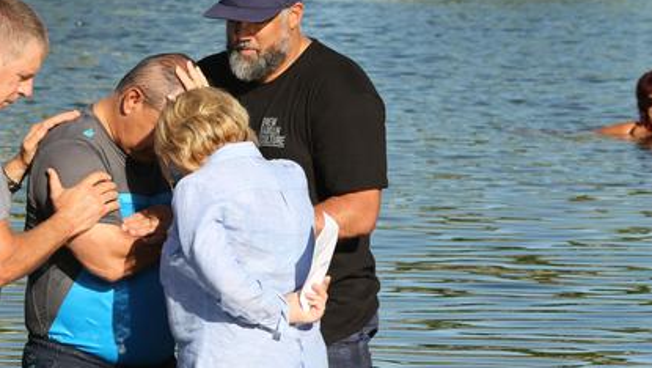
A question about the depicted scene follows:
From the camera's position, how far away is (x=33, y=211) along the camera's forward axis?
11.6 meters

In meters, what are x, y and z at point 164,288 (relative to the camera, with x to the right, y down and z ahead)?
(-0.41, 0.27, 10.95)

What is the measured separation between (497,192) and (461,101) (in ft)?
31.1

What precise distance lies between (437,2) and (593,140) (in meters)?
24.7

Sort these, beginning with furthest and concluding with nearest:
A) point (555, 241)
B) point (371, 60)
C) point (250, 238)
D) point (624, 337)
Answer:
point (371, 60), point (555, 241), point (624, 337), point (250, 238)

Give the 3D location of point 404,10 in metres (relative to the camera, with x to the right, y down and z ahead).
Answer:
(0.99, -2.19, 53.83)

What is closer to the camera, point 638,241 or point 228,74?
point 228,74

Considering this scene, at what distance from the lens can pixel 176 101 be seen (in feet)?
35.1

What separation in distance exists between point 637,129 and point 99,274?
20.8m

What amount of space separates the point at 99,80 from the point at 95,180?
2698cm

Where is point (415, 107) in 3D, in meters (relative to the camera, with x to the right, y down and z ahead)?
(0.74, -0.63, 35.39)

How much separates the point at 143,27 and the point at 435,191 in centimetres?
2160

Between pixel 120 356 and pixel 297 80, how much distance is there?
38.1 inches

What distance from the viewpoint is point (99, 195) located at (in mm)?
10891

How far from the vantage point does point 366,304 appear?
12.1 m

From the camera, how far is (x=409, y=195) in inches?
1045

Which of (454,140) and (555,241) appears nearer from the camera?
(555,241)

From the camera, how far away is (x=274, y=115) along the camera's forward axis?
11.9m

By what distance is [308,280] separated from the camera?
10.9 m

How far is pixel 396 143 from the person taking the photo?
31152 millimetres

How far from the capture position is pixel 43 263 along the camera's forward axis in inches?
433

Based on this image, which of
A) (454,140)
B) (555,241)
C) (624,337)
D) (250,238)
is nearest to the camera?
(250,238)
